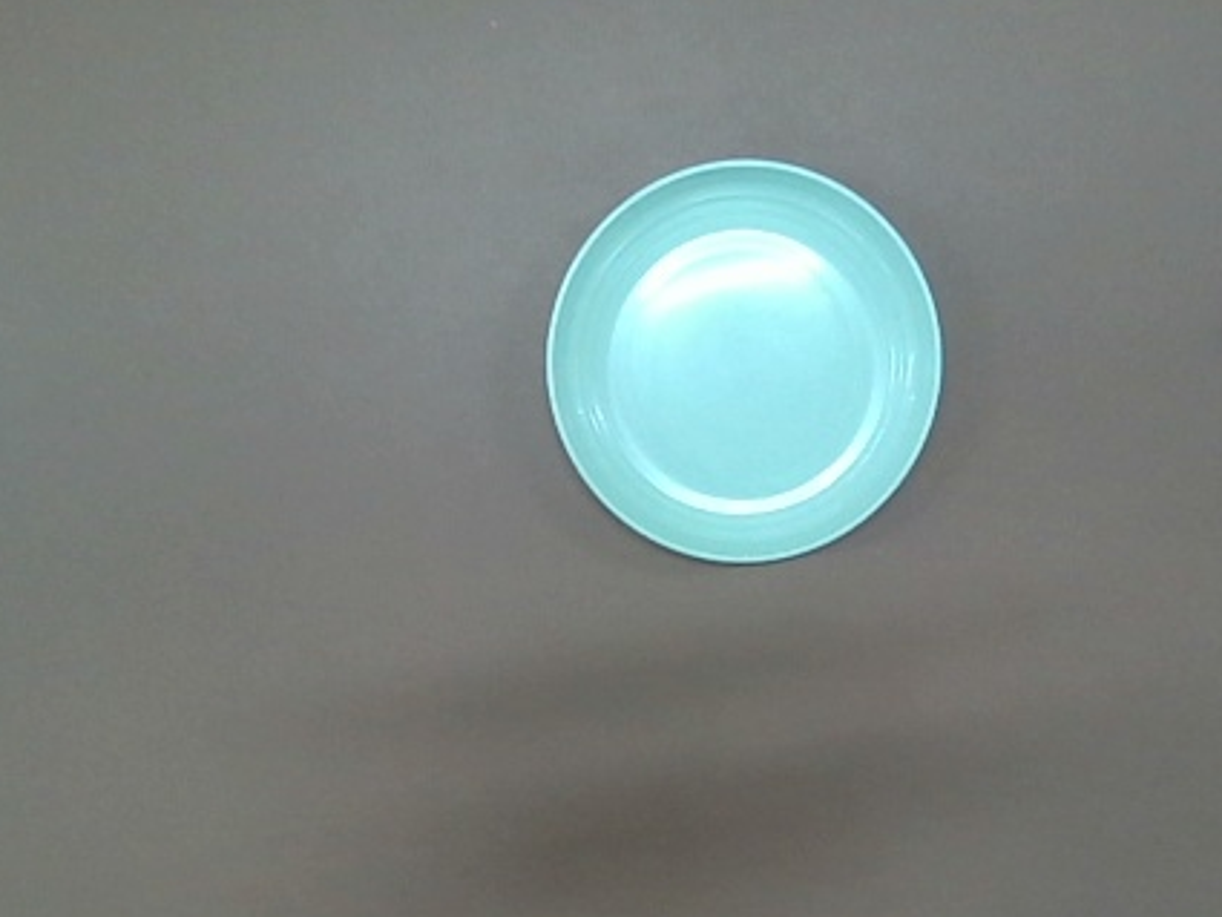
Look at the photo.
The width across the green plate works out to 0.197 m.
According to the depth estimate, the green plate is 0.575 m from the camera.
